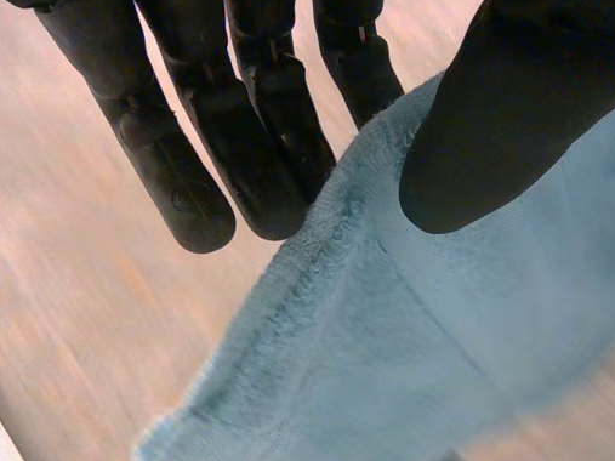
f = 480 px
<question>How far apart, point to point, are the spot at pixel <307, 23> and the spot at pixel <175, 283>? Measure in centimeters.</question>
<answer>41.5 centimeters</answer>
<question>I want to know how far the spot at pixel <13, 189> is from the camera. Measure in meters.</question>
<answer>0.673 meters</answer>
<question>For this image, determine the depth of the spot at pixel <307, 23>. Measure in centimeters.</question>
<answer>70.0 centimeters</answer>
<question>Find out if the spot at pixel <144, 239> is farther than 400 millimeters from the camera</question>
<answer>yes</answer>
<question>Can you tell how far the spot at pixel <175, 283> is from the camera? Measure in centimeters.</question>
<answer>61.0 centimeters</answer>
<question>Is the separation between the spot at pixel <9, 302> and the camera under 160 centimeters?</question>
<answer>yes</answer>
